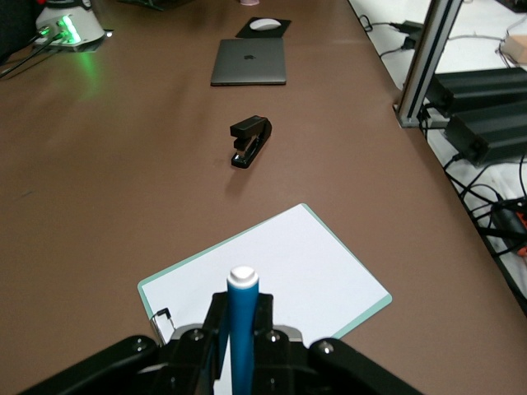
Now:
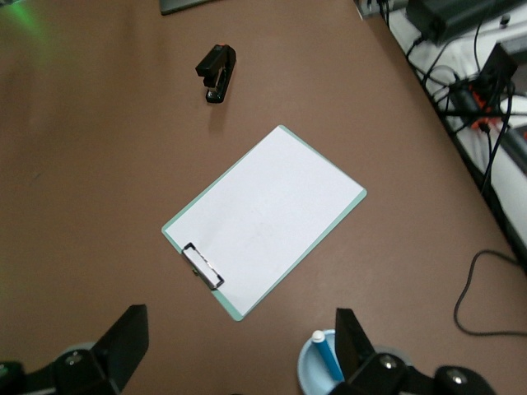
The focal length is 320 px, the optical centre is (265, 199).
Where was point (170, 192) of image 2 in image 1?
[164, 244]
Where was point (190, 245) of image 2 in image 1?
[165, 312]
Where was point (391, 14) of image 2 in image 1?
[430, 131]
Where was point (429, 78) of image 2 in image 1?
[469, 192]
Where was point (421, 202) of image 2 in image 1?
[458, 327]
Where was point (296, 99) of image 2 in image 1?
[324, 182]
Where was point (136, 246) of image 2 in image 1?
[101, 296]
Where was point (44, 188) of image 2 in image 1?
[28, 206]
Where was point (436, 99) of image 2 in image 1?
[476, 215]
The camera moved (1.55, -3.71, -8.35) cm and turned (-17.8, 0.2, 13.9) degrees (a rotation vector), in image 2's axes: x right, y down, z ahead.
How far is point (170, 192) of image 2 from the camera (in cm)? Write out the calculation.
Match in image 1: (164, 244)
Lens distortion: small
With the camera's turn undone = (164, 244) rotated by (17.8, -0.2, -13.9) degrees = (165, 168)
Disparity in y = 168 - 192 = -24 px
Pixels from centre = 168 - 199 = -31 px
Depth = (focal length × move down - pixels from centre × move ahead) / disparity = (320 × (-3.71) - (-31) × (-8.35)) / (-24) = (-1187.2 - 258.85) / (-24) = -1446.05 / (-24) = 60.3 cm
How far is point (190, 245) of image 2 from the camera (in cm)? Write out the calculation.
Match in image 1: (165, 312)
Lens distortion: small
With the camera's turn undone = (165, 312) rotated by (17.8, -0.2, -13.9) degrees = (187, 228)
Disparity in y = 228 - 245 = -17 px
Pixels from centre = 228 - 199 = 29 px
Depth = (focal length × move down - pixels from centre × move ahead) / disparity = (320 × (-3.71) - 29 × (-8.35)) / (-17) = (-1187.2 - (-242.15)) / (-17) = -945.05 / (-17) = 55.6 cm
